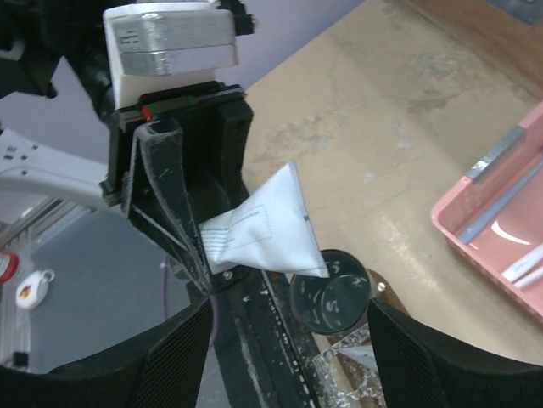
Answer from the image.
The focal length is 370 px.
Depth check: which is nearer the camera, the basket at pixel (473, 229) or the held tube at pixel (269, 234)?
The nearer to the camera, of the basket at pixel (473, 229) and the held tube at pixel (269, 234), is the held tube.
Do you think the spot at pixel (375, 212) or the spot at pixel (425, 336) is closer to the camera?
When the spot at pixel (375, 212) and the spot at pixel (425, 336) are compared by distance to the camera, the closer is the spot at pixel (425, 336).
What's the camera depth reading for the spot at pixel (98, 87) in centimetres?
Relative to the camera, the spot at pixel (98, 87) sits at a depth of 24 centimeters.
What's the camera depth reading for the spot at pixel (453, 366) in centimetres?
The camera is separated from the spot at pixel (453, 366) by 6 centimeters.
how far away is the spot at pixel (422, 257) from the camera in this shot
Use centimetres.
Along the camera's viewing axis, the spot at pixel (422, 257) is 46 centimeters out.
